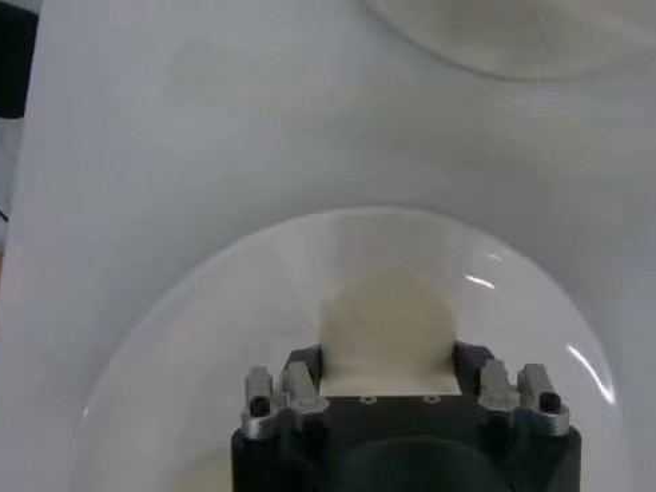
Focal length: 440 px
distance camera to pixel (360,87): 269 mm
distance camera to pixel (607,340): 278 mm
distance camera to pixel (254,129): 262 mm
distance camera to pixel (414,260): 249 mm
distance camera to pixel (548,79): 283 mm
